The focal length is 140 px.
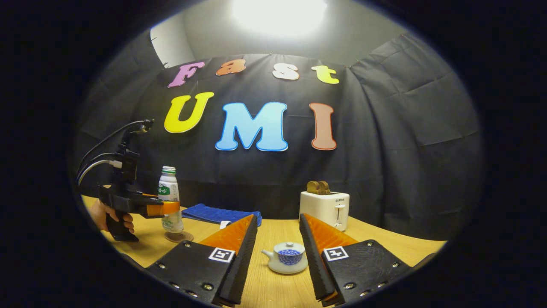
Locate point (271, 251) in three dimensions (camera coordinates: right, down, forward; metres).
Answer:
(-0.010, 0.289, 0.287)

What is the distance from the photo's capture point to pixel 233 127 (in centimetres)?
66.1

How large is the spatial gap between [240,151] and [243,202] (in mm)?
283

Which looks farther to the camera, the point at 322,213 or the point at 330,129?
the point at 330,129

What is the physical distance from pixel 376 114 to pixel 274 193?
2.542 feet

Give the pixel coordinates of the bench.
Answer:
(273, 286)

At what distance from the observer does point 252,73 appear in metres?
0.791

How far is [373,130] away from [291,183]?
1.871 feet

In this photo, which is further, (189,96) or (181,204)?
(189,96)

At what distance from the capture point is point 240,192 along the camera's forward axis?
24.22 inches

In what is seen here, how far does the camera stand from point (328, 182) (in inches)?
25.37

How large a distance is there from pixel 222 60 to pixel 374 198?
5.097 ft

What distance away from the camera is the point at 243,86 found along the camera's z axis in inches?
29.46

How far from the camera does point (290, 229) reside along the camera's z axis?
462 mm

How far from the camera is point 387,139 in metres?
0.514

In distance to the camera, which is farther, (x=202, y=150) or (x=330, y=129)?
(x=330, y=129)

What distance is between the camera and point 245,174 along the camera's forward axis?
0.625 m

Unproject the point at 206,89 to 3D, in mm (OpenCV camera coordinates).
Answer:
(-462, -526, 727)
